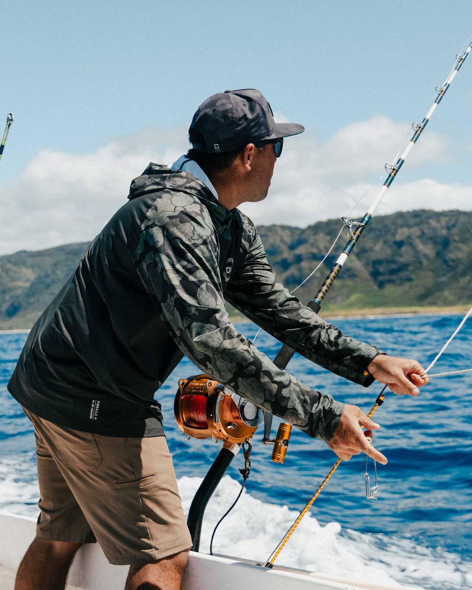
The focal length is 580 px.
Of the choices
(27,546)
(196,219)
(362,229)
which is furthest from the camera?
(362,229)

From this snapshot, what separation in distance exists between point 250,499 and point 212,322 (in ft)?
13.7

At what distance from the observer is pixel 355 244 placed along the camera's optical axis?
9.86 ft

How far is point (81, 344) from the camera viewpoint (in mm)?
1687

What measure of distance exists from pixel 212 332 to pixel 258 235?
87 centimetres

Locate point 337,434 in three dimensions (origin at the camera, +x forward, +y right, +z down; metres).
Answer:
(1.53, 0.27, 0.37)

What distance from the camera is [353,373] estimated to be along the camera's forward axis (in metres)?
2.13

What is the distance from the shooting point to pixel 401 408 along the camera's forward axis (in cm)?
916

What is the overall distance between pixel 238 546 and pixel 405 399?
6.46m

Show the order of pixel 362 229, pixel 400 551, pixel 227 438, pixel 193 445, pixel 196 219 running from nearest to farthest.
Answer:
pixel 196 219
pixel 227 438
pixel 362 229
pixel 400 551
pixel 193 445

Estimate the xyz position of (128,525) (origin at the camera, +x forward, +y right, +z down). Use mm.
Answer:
(1709, -319, 685)

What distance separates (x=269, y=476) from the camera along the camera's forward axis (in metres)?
6.13

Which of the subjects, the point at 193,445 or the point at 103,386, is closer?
the point at 103,386

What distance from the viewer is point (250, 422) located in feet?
6.91

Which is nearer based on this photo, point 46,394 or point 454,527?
point 46,394

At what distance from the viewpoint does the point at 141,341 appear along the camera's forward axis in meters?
1.67

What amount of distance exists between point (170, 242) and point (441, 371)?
11.6 meters

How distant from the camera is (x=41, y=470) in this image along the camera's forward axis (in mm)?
2072

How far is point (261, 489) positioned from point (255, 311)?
3833 mm

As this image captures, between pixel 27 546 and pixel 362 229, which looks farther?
pixel 362 229

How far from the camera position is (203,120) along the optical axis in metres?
1.77

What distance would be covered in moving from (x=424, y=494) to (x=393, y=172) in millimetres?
3275

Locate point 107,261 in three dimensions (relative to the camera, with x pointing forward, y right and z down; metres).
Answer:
(1.67, -0.37, -0.10)
